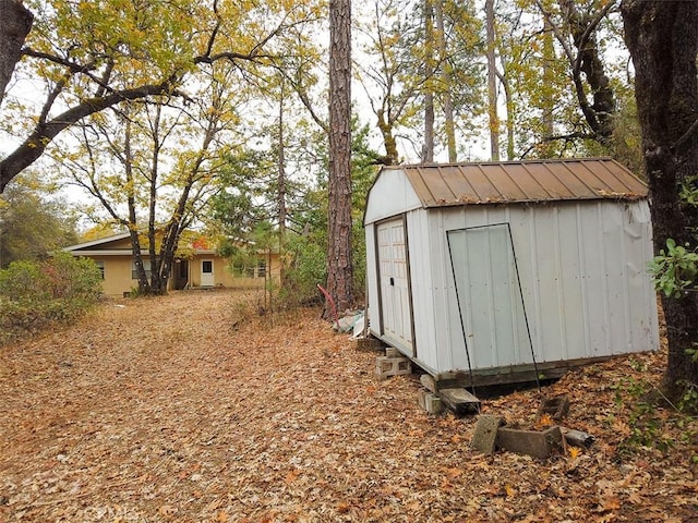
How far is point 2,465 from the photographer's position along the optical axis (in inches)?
182

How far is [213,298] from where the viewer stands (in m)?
18.6

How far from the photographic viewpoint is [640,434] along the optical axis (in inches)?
122

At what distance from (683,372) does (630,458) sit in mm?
846

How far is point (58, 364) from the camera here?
8.40 metres

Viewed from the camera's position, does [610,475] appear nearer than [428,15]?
Yes

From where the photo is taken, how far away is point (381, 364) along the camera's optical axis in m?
5.45

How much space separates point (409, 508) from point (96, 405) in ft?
17.4

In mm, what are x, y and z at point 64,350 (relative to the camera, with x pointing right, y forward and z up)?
(-6176, 9383, -1932)

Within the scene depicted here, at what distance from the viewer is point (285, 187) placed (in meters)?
18.2

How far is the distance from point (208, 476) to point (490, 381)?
9.03 ft

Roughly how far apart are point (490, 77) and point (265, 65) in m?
7.86

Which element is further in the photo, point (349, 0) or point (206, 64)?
point (206, 64)

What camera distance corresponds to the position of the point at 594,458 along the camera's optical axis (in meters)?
3.07

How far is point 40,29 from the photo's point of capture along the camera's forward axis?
7.29 metres

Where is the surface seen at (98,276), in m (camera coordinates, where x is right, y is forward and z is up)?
(-7.93, 13.68, -0.47)

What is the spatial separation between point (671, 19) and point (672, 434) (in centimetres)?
290

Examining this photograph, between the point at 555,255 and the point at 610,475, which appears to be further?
the point at 555,255

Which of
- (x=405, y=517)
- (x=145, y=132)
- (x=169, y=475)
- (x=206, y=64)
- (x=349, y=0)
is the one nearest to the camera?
(x=405, y=517)

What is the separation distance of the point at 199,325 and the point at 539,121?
996 centimetres

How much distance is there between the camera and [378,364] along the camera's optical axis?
5.47 meters

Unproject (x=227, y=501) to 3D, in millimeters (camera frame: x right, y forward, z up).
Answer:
(-935, 3318, -1849)

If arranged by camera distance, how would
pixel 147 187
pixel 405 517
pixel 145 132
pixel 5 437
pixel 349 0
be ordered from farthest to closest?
pixel 147 187 > pixel 145 132 > pixel 349 0 > pixel 5 437 > pixel 405 517
